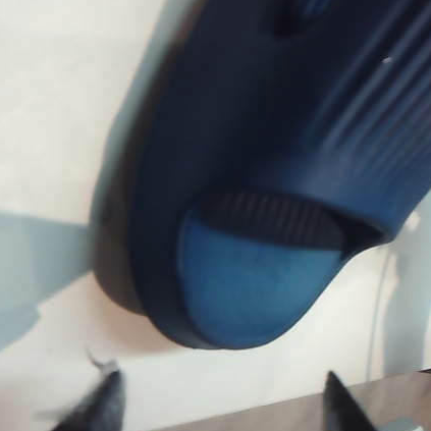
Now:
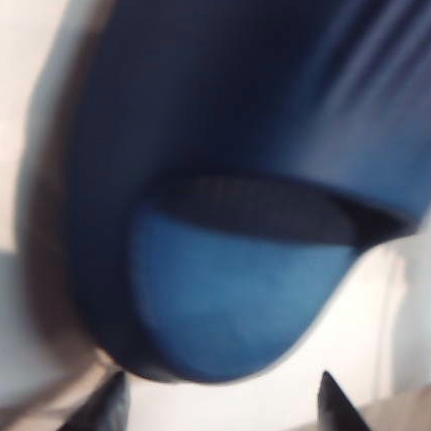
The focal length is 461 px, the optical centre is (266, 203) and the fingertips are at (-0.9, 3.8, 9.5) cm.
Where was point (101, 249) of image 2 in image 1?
[158, 240]
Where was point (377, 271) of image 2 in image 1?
[371, 265]
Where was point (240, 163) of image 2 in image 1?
[259, 183]
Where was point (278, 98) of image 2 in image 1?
[289, 137]
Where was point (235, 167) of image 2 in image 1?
[255, 186]
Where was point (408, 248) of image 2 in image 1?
[399, 246]
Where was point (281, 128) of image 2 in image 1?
[290, 159]
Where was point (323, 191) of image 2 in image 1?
[318, 206]
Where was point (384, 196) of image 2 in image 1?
[365, 211]
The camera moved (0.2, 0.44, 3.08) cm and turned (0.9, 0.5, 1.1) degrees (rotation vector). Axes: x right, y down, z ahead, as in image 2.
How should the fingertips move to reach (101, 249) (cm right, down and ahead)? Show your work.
Same point in image 1: (158, 240)
Lens distortion: small
Without the rotation = (158, 240) rotated by (-0.9, -0.5, -1.1) degrees = (154, 249)
Shift in x = 154 - 101 = 53 px
Pixels from centre = 154 - 266 = -112 px
Depth = (focal length * move right - pixels from centre * move ahead) / shift = (461 * 0.2 - (-112) * 3.08) / 53 = (92.2 - (-344.96)) / 53 = 437.16 / 53 = 8.2 cm
Right of the camera = (x - centre x) * depth / focal length = (101 - 266) * 8.2 / 461 = -2.9 cm
Down from the camera = (y - centre y) * depth / focal length = (249 - 203) * 8.2 / 461 = 0.8 cm
From the fingertips = (right, down, depth) - fingertips = (-2.9, 0.8, 8.2) - (-0.9, 3.8, 9.5) = (-2.0, -3.0, -1.3) cm
Between the fingers? no
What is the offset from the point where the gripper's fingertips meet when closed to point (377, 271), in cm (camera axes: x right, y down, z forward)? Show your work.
Same point in image 1: (371, 265)
Lens distortion: small
Without the rotation = (371, 265) rotated by (-0.9, -0.5, -1.1) degrees = (368, 270)
Shift in x = 368 - 377 = -9 px, too small to triangulate
Estimated depth ~ 23.9 cm
Right of the camera = (x - centre x) * depth / focal length = (377 - 266) * 23.9 / 461 = 5.8 cm
Down from the camera = (y - centre y) * depth / focal length = (271 - 203) * 23.9 / 461 = 3.5 cm
From the fingertips = (right, down, depth) - fingertips = (5.8, 3.5, 23.9) - (-0.9, 3.8, 9.5) = (6.7, -0.3, 14.4) cm
Between the fingers? no
